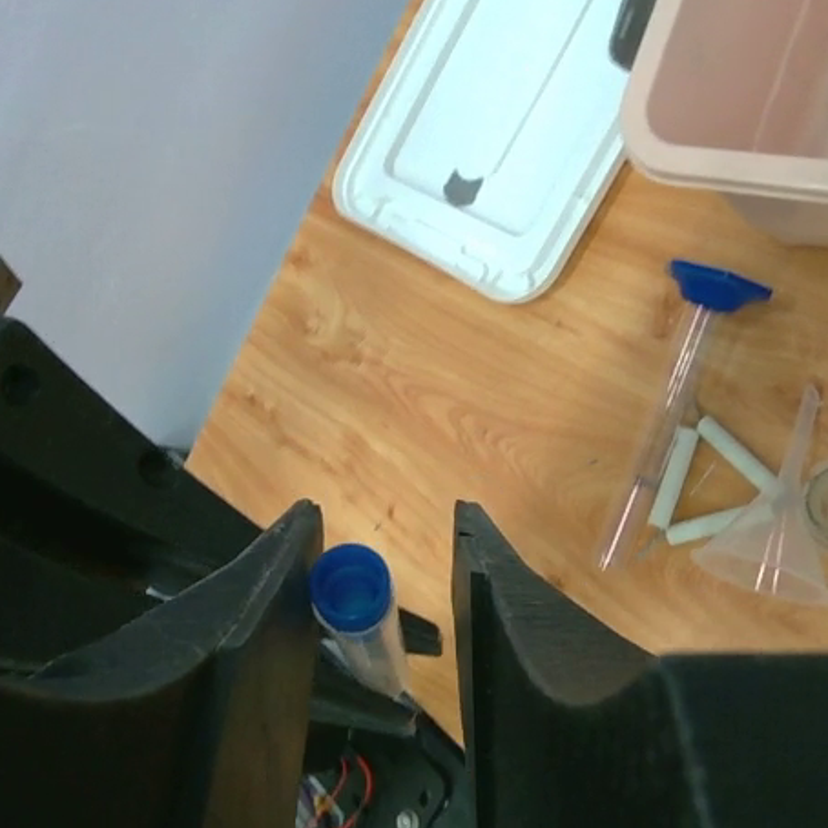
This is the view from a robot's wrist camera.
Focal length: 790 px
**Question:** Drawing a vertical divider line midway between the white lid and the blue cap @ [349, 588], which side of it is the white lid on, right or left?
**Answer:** Right

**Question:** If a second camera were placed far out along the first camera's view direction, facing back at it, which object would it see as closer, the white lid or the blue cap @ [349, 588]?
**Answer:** The white lid

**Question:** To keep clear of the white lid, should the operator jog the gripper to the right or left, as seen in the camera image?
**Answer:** Left

